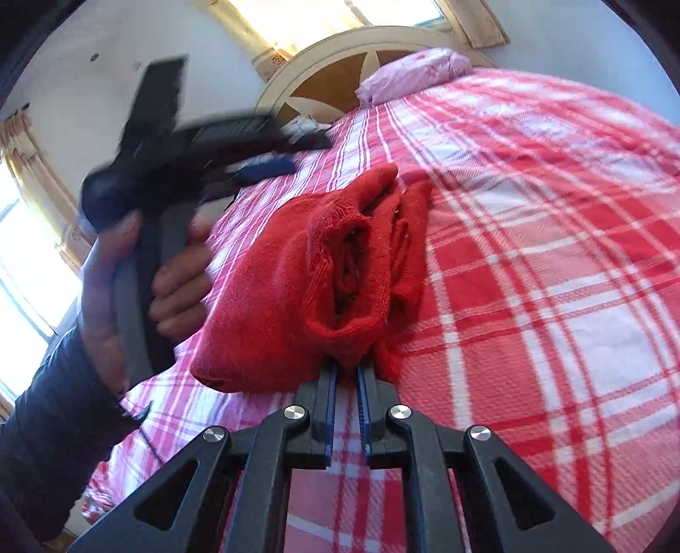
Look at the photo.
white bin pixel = not in this picture
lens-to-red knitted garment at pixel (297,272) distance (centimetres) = 13.2
